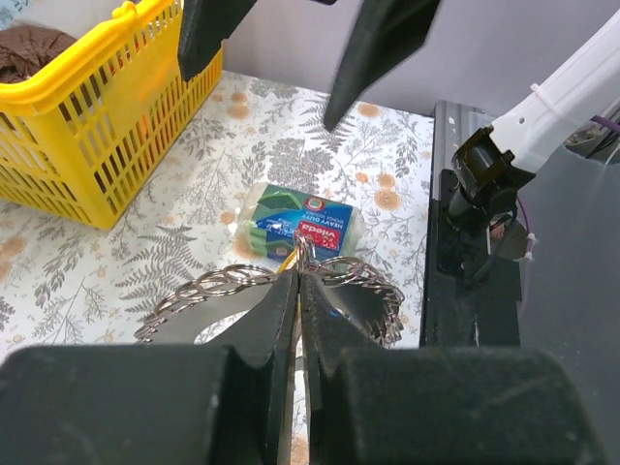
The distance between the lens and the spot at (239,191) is 56.3 cm.
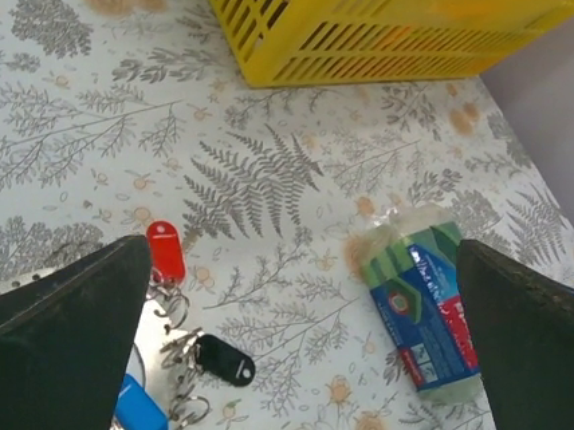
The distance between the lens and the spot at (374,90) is 58.3 cm.
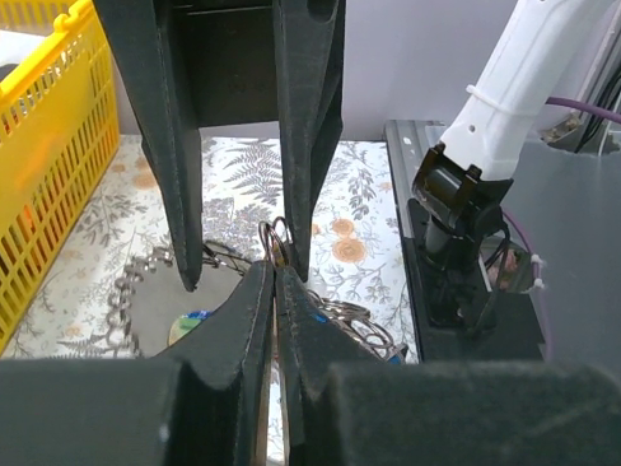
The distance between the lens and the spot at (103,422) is 3.1 cm.
